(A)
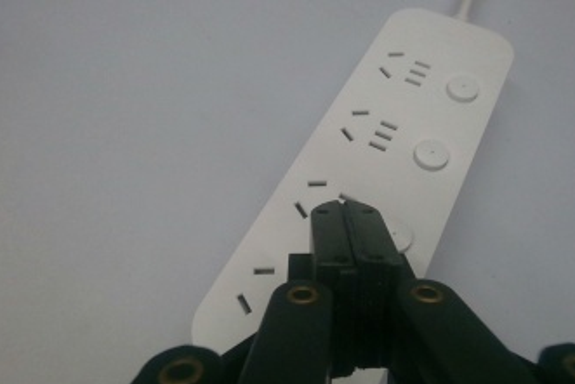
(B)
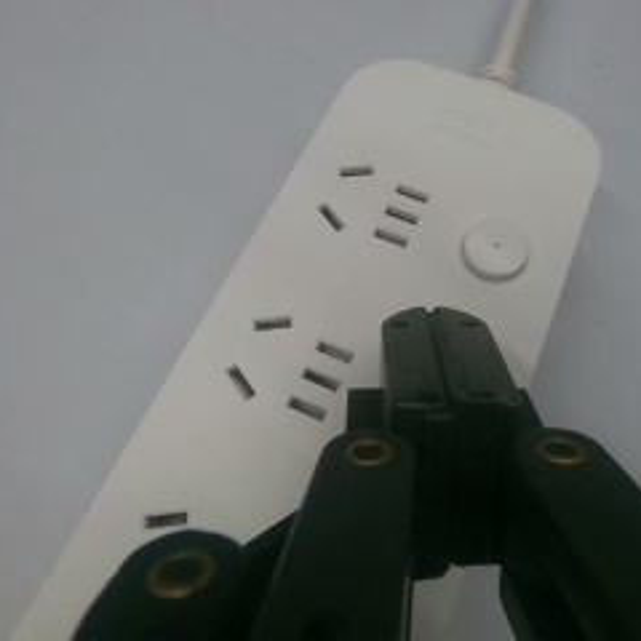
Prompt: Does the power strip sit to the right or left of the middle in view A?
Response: right

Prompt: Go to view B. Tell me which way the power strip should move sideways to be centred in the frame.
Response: left

